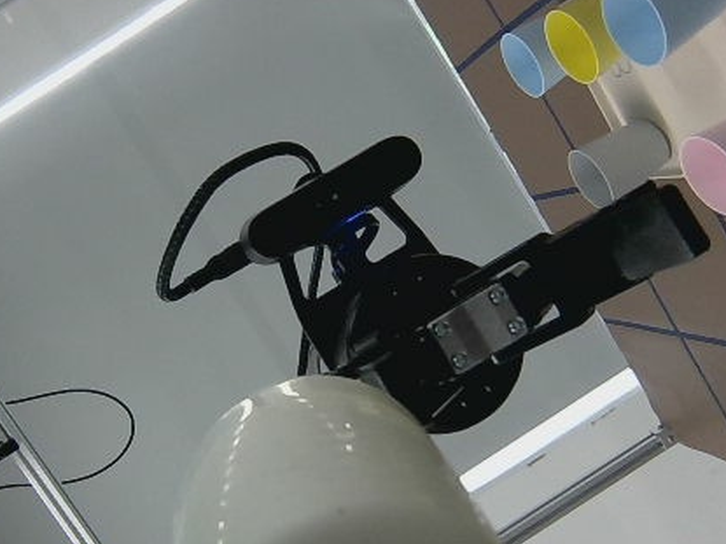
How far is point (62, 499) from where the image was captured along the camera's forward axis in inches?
50.47

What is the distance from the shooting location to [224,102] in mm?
2444

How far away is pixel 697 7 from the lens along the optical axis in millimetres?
662

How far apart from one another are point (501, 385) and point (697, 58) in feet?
1.883

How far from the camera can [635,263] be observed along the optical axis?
27.7cm

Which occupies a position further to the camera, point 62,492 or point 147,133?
point 147,133

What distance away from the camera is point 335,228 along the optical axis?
1.193ft

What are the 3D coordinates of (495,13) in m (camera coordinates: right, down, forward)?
(0.170, -0.334, 1.097)

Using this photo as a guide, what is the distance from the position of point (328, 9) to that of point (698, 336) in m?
1.728

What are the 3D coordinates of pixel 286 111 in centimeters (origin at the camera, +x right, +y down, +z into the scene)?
(-23.4, -48.5, 248.3)

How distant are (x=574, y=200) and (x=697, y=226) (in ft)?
3.246

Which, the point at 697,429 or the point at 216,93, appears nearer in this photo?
the point at 697,429

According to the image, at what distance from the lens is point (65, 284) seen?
2.354 meters

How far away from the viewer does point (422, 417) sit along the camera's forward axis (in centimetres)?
30.3

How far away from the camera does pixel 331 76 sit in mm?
2510

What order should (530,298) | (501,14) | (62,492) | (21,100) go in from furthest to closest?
(21,100), (62,492), (501,14), (530,298)

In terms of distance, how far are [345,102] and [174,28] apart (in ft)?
1.812

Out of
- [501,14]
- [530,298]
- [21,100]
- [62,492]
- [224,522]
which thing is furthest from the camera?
[21,100]

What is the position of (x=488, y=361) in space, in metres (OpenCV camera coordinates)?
(0.049, 0.035, 0.321)

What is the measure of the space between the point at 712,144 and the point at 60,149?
204.1cm

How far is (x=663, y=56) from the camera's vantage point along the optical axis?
0.676 metres

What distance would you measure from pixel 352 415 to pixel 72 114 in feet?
7.826

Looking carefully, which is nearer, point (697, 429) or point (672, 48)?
point (672, 48)
